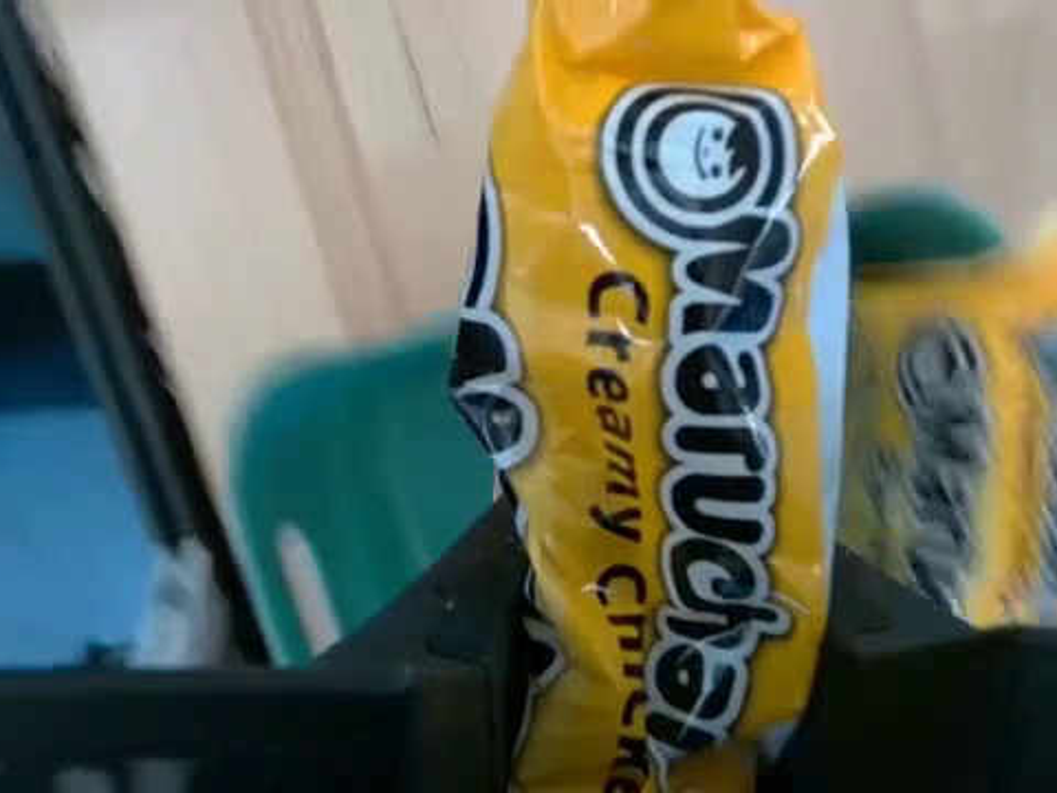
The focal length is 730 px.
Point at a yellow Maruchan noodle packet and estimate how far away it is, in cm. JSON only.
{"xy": [650, 362], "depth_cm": 5.9}
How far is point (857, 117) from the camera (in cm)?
23.4
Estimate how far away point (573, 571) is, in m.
0.064
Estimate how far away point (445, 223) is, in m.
0.251
